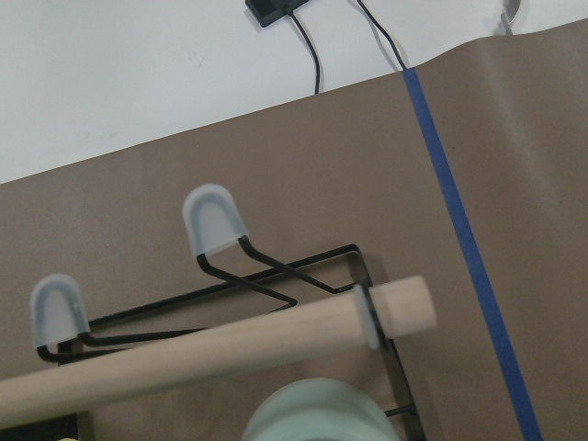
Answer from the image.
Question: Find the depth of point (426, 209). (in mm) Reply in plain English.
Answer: Point (426, 209) is at a depth of 331 mm.

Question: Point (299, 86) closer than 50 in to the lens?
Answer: Yes.

